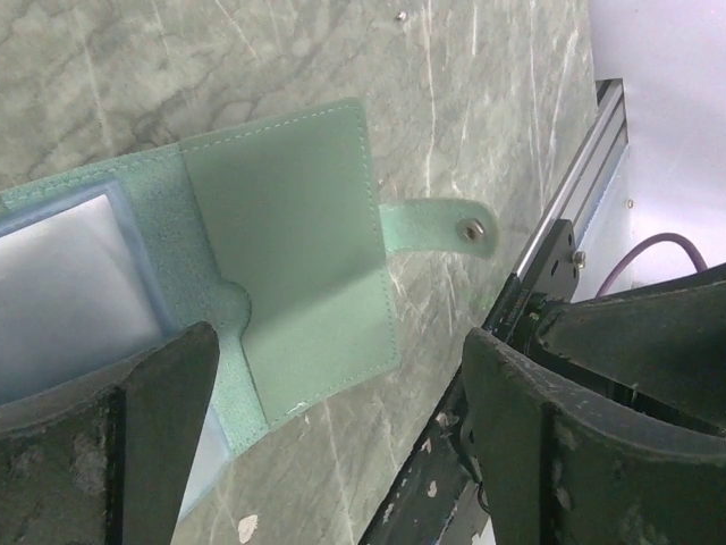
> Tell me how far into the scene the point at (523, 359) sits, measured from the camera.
around 0.112 m
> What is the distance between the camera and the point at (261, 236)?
around 0.156 m
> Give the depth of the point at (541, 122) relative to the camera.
around 0.340 m
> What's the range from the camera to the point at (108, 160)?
around 0.124 m
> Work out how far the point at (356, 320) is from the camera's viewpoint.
around 0.195 m
